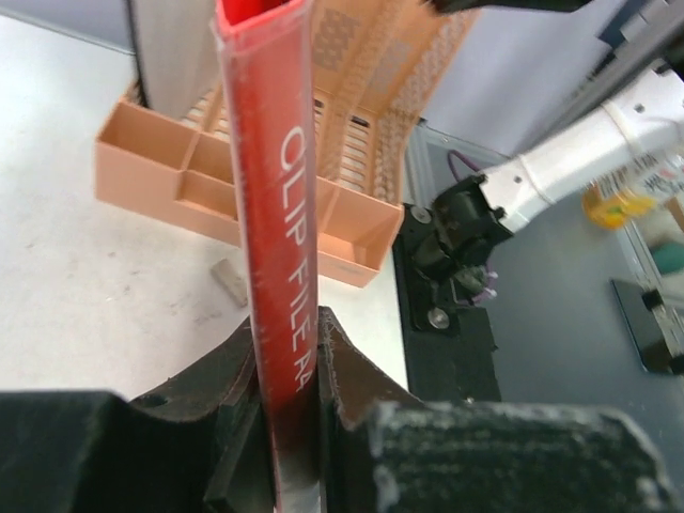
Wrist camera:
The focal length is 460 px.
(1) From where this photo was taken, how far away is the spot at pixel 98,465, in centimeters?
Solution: 3.3
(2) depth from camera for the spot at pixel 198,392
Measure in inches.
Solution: 3.0
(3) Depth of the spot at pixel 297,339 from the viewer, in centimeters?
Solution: 8.5
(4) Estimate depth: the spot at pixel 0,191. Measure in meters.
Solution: 0.439
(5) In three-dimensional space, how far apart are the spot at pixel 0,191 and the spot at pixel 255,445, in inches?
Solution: 19.3
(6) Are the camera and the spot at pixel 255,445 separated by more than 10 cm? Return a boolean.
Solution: false
